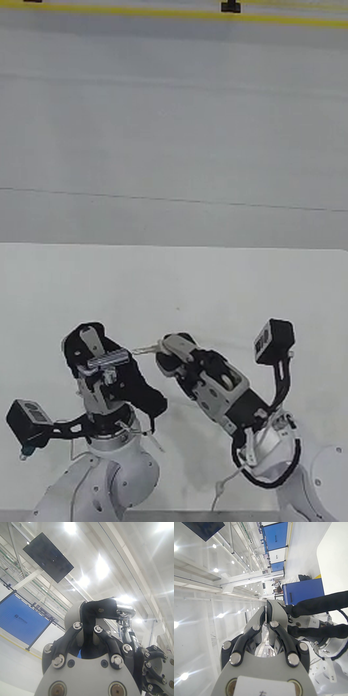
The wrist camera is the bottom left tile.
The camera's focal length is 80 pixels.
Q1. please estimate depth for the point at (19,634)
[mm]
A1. Somewhere near 2345 mm.

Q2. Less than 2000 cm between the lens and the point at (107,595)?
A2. Yes

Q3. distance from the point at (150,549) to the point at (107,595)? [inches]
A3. The distance is about 160.4 in.

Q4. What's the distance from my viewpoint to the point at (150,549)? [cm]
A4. That's 427.3 cm.

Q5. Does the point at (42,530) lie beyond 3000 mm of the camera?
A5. Yes

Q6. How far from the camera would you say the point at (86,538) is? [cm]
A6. 476.9 cm, roughly.

